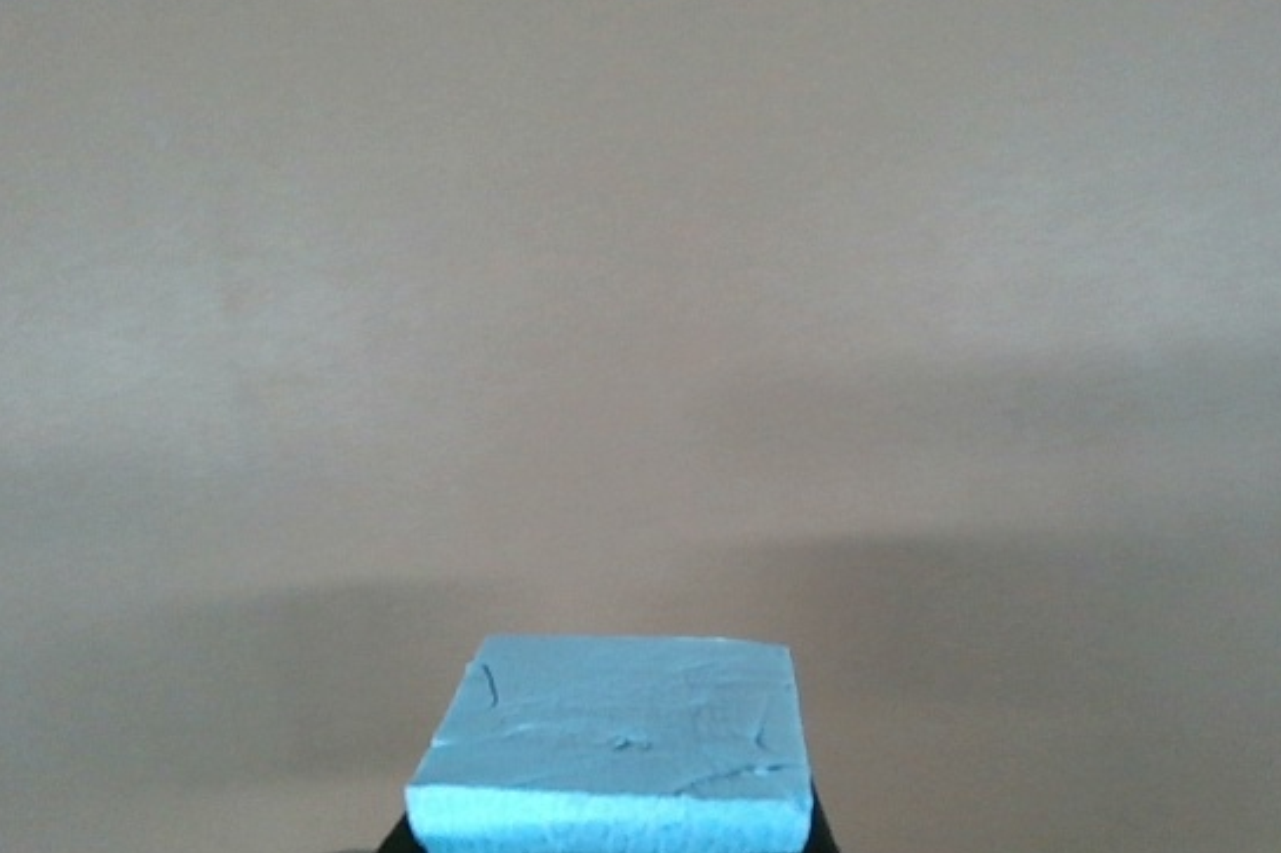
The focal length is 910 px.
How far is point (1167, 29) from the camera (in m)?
0.321
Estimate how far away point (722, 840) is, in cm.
11.6
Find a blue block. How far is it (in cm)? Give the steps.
Location: (612, 790)
Edge pixels: (424, 845), (802, 845)
Size in pixels = 802 - 424 = 378 px
Actual size ≈ 4.9 cm
Distance from the camera = focal length × actual size / size in pixels = 910 × 4.9 / 378 = 11.8 cm
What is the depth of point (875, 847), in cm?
35.6
